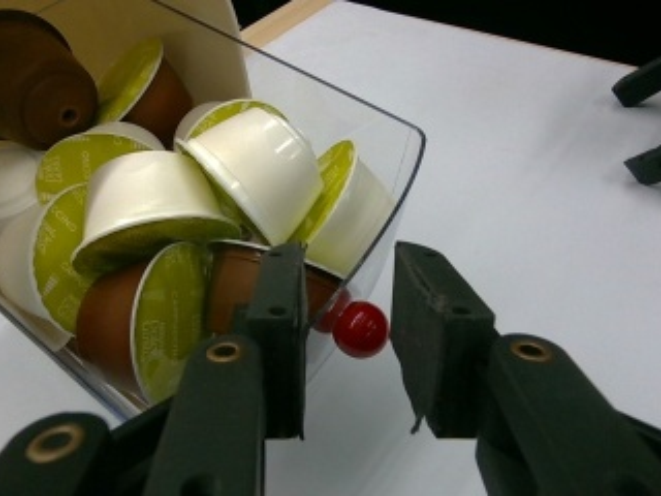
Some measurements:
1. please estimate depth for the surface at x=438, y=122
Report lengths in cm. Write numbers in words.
Thirty-nine centimetres
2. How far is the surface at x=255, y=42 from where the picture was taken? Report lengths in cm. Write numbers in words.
Fifty-two centimetres
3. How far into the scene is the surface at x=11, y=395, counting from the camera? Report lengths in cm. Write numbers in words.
Twenty-six centimetres
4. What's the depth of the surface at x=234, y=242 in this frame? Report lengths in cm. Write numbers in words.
Twelve centimetres
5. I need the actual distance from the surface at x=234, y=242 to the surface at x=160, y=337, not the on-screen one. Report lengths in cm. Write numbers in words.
Three centimetres
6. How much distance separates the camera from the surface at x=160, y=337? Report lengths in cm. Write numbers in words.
Ten centimetres
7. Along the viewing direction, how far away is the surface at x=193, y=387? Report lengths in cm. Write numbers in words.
Six centimetres
